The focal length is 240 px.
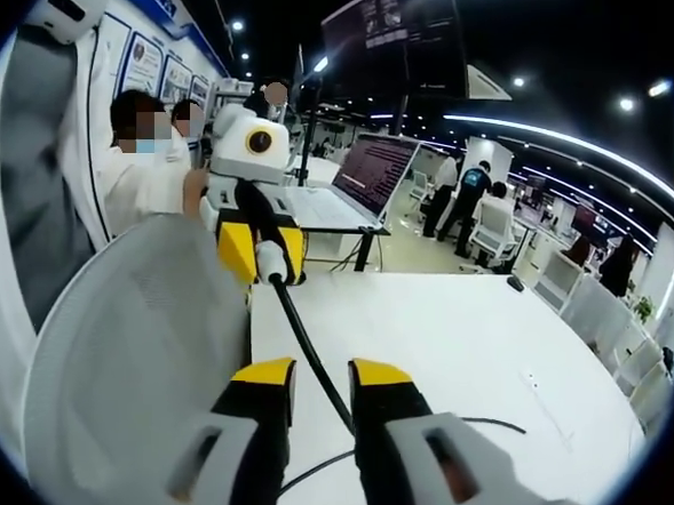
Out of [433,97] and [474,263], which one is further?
[474,263]

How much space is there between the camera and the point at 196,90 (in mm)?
2322

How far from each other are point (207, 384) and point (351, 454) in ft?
0.70

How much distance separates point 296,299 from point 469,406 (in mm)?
422

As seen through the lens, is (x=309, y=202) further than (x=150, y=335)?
Yes

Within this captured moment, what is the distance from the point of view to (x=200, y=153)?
11.323 ft

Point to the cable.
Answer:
[303, 345]

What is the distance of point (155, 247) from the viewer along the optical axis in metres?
0.23

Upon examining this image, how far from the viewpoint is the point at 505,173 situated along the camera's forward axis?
4.82 metres

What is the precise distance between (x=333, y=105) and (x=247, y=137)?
198.09 inches

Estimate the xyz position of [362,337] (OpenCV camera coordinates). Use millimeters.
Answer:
(51, 168, 455)

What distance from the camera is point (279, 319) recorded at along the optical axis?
0.45 m

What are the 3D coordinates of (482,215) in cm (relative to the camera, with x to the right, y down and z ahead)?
(171.5, -43.7, 244.8)

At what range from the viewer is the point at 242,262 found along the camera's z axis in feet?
0.52

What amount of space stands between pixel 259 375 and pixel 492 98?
398.0 cm

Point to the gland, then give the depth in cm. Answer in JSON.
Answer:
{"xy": [267, 259], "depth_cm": 16.5}

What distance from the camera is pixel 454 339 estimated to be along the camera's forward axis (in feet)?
1.62

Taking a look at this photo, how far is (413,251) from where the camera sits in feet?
10.06

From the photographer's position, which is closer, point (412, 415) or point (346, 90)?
point (412, 415)
